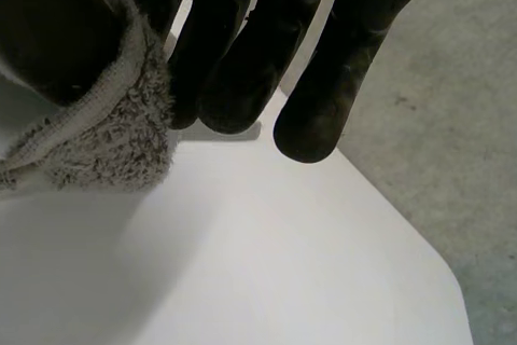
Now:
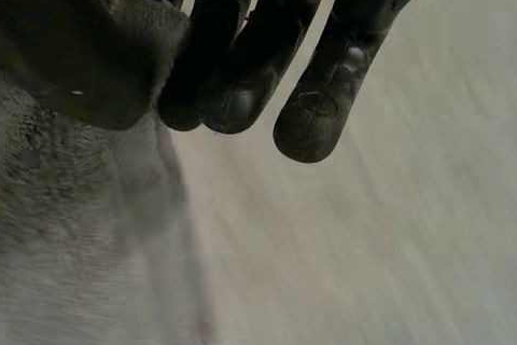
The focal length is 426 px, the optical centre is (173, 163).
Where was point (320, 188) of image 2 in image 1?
[509, 25]
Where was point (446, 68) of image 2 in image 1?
out of view
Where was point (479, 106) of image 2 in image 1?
out of view
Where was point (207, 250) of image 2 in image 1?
[392, 132]
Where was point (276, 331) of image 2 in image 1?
[492, 192]
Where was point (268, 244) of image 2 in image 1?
[460, 105]
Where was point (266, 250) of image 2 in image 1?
[459, 112]
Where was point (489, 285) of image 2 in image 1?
out of view
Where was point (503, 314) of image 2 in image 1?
out of view
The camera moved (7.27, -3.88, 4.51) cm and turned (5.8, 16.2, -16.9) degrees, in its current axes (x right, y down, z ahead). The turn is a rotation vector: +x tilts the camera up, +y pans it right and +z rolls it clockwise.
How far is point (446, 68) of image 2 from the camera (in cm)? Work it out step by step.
In image 1: out of view, so can't triangulate
Depth ≈ 49.3 cm
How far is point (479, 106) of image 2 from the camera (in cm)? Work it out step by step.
In image 1: out of view, so can't triangulate
Depth ≈ 48.9 cm
